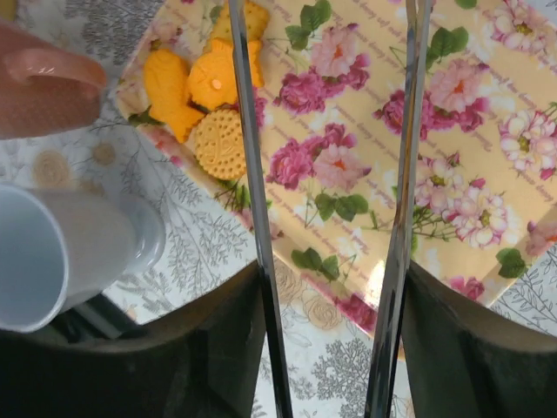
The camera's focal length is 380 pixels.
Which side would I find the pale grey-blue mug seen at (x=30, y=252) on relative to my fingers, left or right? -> Left
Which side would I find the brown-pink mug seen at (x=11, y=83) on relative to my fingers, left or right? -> Left
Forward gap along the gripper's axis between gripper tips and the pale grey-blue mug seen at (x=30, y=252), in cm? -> 6 cm
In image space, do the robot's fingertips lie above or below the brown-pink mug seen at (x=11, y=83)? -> Below
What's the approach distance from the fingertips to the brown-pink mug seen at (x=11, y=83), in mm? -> 113 mm
